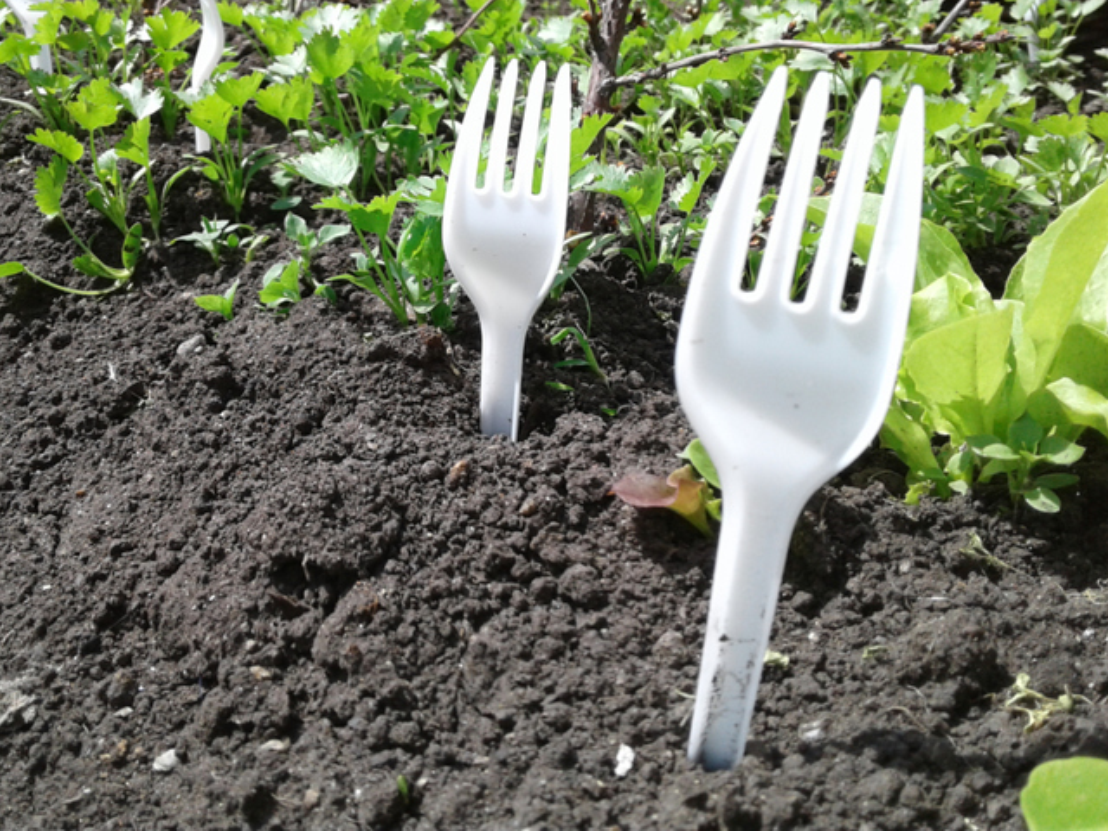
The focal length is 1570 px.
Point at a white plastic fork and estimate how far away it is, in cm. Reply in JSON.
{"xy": [785, 371], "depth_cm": 20.8}
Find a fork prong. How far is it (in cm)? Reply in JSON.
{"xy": [845, 203], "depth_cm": 20.9}
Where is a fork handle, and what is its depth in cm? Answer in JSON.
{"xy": [738, 622], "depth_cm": 21.1}
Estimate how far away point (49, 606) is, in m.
0.283
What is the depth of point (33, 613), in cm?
28.4
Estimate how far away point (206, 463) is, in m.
0.306
